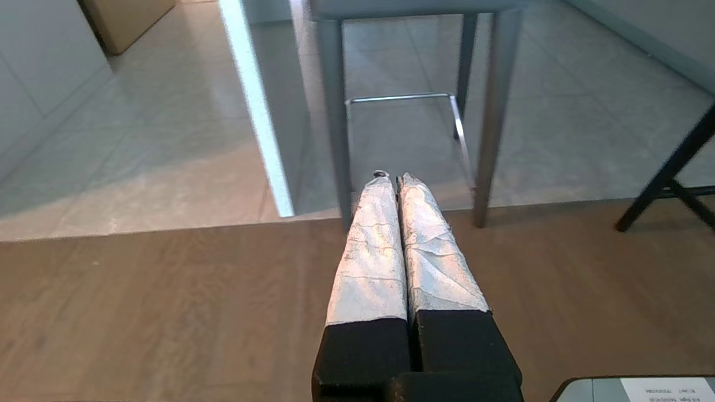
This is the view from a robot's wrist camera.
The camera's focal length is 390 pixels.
Checking the spot at pixel (699, 91) against the spot at pixel (587, 324), the one with less depth is the spot at pixel (587, 324).
The distance between the camera and the spot at pixel (185, 368) comes out to 78.7 cm.
When the spot at pixel (159, 162) and the spot at pixel (492, 125) are compared by distance to the camera, the closer is the spot at pixel (492, 125).
The spot at pixel (217, 282) has a depth from the camera of 94.5 cm.
Measured in 3D, the distance from the spot at pixel (504, 237) to the spot at pixel (492, 125) is 32.1 cm.
Along the camera's viewing axis, the spot at pixel (504, 237) is 99.5 cm out.
